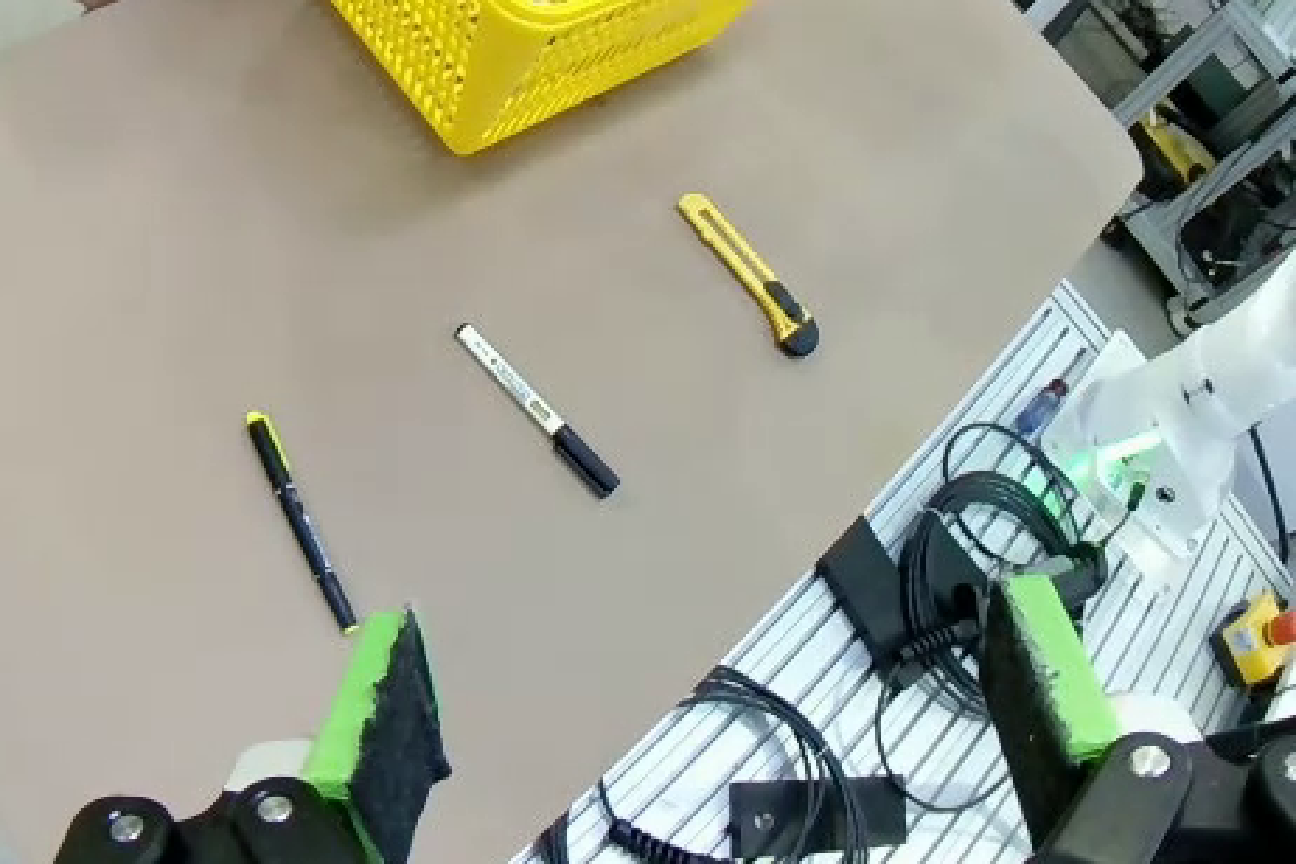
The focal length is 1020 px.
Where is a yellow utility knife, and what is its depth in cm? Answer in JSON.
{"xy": [798, 335], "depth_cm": 71.4}
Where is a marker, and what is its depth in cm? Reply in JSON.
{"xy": [568, 444], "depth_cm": 60.9}
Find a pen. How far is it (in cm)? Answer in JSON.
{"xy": [262, 430], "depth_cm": 53.7}
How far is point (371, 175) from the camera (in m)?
0.652
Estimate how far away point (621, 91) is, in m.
0.778
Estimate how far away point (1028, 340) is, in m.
1.043
